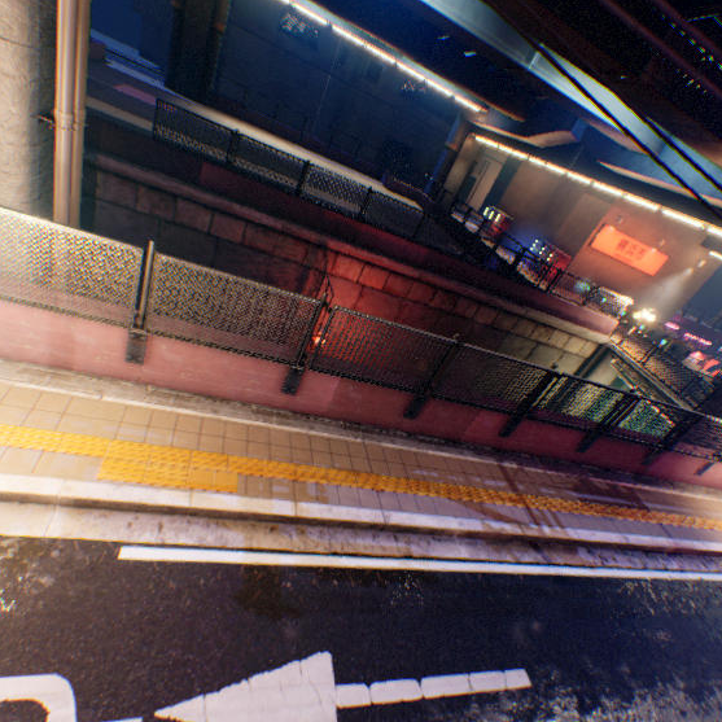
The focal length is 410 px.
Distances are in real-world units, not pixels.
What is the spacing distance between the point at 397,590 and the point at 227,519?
2.47 m

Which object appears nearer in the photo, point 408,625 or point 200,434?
point 408,625

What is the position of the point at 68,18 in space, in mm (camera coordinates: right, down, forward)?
(-3686, -4285, 5429)

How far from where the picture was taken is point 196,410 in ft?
21.0

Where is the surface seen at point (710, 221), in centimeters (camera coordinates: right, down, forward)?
(1362, -541, 1642)

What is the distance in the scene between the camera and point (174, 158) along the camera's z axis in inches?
556

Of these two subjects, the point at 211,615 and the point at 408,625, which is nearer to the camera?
the point at 211,615

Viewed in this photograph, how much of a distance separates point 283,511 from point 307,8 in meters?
30.8

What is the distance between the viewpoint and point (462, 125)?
3556 centimetres

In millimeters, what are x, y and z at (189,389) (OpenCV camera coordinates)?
(-2732, 470, 6601)

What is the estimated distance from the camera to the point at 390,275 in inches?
702

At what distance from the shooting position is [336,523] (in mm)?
5845

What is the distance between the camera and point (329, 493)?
20.1 feet

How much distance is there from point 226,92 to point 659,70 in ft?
131

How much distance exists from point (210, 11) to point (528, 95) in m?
21.3

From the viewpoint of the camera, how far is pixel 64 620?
3823 mm

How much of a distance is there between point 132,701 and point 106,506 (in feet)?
6.71

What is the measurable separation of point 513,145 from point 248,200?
2228 cm

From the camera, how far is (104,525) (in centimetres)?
466

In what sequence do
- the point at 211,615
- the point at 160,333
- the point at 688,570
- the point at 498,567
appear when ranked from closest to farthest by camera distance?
the point at 211,615 → the point at 160,333 → the point at 498,567 → the point at 688,570

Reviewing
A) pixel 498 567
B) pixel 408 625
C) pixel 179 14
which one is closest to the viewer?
pixel 408 625

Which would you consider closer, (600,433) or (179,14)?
(600,433)

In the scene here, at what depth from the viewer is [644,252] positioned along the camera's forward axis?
29420 mm
